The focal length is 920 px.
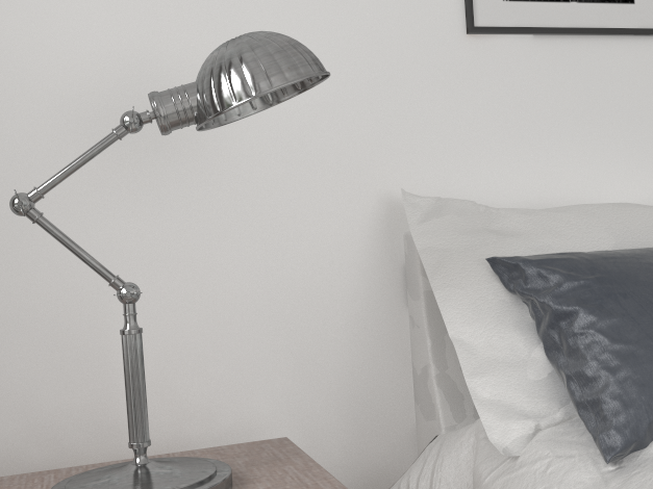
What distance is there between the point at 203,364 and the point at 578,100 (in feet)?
3.49

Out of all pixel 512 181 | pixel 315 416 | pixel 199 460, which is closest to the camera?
pixel 199 460

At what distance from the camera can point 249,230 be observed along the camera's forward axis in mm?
1953

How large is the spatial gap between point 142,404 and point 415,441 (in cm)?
82

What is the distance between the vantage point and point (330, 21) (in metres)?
2.00

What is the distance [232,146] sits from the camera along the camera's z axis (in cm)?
195

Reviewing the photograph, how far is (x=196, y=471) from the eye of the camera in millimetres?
1408

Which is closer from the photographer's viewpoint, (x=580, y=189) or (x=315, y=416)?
(x=315, y=416)

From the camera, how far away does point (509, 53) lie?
6.94 ft

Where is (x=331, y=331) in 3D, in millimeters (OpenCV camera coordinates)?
(12, 188, 1999)

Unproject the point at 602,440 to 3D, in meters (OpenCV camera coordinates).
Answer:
(0.43, 0.31, 1.42)

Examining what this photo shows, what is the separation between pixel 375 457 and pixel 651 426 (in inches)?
29.6

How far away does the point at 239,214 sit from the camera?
76.7 inches

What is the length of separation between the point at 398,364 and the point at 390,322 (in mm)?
97

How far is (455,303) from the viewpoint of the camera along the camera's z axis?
174cm

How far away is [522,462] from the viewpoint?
1.52 meters

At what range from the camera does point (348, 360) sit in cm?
201

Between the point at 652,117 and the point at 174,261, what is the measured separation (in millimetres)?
1201

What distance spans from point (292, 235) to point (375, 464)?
0.54 metres

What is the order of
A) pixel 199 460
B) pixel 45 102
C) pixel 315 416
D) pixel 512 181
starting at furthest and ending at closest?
pixel 512 181
pixel 315 416
pixel 45 102
pixel 199 460

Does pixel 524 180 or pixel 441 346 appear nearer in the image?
pixel 441 346

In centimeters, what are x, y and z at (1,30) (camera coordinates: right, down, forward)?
(-62, -41, 183)

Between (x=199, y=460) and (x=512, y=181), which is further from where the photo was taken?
(x=512, y=181)
